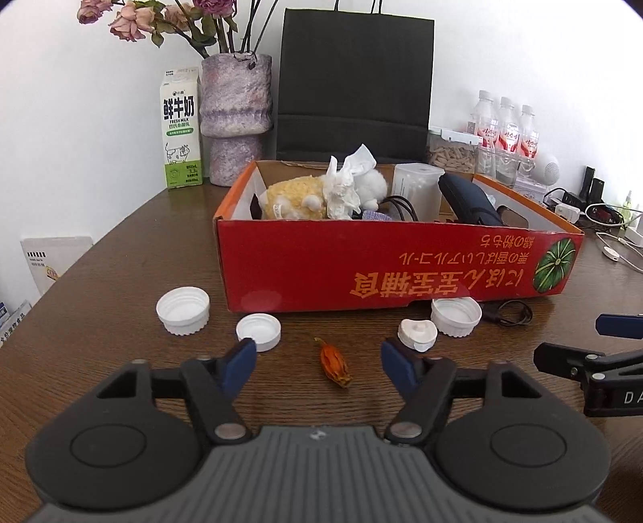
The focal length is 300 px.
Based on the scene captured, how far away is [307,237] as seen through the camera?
0.180 m

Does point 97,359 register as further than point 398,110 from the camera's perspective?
No

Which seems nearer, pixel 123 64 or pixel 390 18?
pixel 390 18

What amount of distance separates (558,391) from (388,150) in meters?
0.436

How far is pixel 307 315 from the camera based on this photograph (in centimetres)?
22.3

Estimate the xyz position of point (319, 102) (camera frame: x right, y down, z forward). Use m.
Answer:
(0.001, -0.274, 0.438)

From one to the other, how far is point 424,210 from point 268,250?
19.5 cm

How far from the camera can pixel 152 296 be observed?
0.768 feet

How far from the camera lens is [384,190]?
0.981 ft

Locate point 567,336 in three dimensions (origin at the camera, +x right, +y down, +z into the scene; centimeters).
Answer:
(22.6, 6.1, 19.8)

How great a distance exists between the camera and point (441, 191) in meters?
0.293

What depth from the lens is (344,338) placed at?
0.203 meters

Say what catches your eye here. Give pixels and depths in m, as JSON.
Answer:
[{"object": "small white lid", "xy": [417, 334], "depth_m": 0.194}, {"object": "milk carton", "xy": [181, 129], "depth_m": 0.463}, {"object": "red cardboard box", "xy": [362, 266], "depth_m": 0.195}, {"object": "black paper bag", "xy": [356, 81], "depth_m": 0.418}, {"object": "orange dried bud", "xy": [334, 361], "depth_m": 0.173}]

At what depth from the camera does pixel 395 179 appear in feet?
1.028

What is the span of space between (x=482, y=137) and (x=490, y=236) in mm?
397

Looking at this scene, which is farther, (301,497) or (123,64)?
(123,64)

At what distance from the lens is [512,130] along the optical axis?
492mm

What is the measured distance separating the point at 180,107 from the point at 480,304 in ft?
1.797
